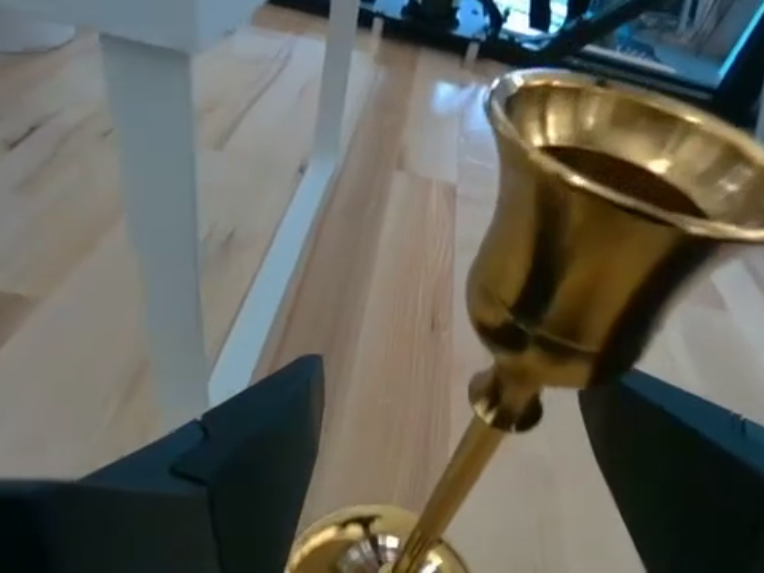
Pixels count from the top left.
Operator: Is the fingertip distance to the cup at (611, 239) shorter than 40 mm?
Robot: no
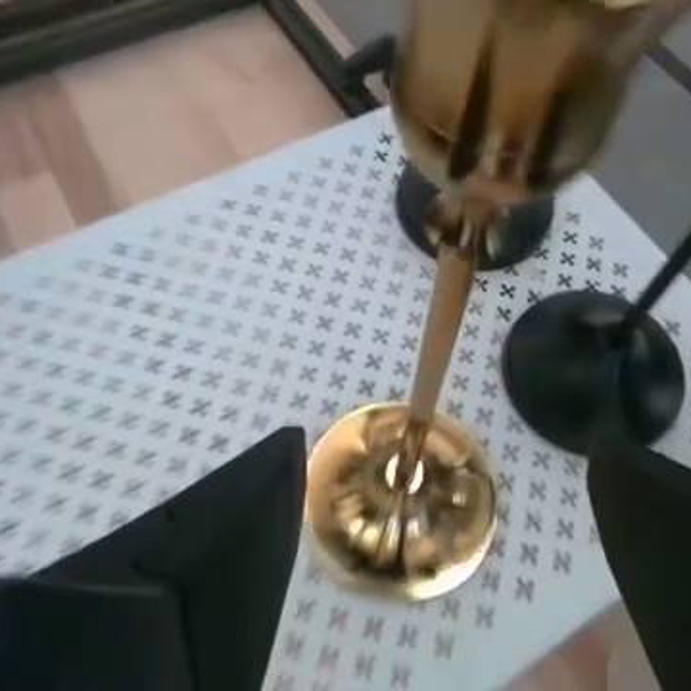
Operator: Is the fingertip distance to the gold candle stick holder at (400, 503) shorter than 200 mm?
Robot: yes
